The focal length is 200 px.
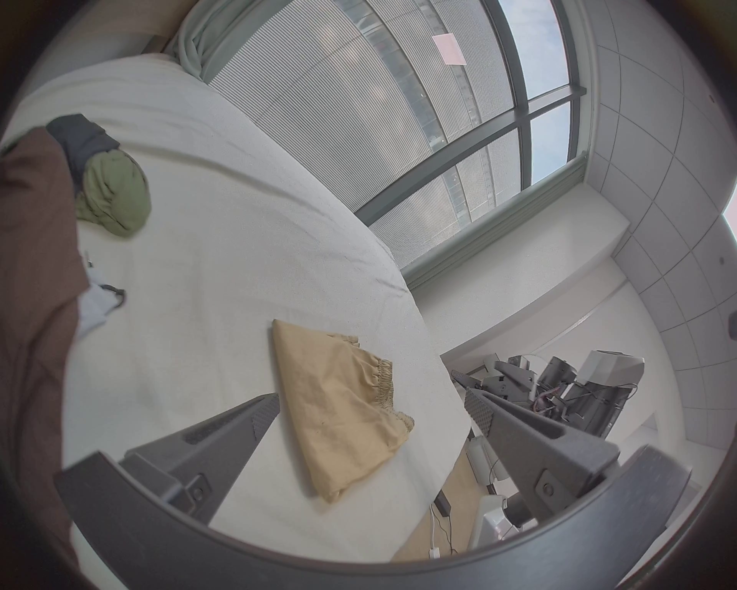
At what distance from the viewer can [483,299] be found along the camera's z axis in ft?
6.031

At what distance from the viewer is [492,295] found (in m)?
1.800

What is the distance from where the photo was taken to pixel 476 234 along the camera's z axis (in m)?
1.726

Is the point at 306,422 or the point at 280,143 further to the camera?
the point at 280,143

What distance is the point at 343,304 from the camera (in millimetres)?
509

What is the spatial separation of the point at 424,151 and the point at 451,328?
63.83 inches

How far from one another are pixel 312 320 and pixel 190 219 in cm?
27.5

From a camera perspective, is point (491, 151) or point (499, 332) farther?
point (499, 332)

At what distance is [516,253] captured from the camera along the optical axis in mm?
1757

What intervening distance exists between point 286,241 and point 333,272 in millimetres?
166

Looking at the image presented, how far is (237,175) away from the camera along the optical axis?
0.384m

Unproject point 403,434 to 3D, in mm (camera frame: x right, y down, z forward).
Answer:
(61, 241, 300)

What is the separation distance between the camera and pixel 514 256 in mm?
1762

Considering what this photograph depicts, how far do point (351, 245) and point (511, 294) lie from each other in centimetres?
173.2

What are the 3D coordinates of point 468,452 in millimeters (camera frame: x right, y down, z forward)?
(1114, 1745, 1712)

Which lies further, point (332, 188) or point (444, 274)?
point (444, 274)

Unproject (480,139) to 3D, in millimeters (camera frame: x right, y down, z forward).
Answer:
(795, -1112, 1075)

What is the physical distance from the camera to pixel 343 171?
3.893 ft

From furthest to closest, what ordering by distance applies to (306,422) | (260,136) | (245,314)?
(260,136) → (245,314) → (306,422)

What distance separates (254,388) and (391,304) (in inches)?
27.63

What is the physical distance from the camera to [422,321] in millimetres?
1228

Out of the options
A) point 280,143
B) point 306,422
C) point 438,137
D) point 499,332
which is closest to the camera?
point 306,422

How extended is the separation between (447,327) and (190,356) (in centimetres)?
207.5
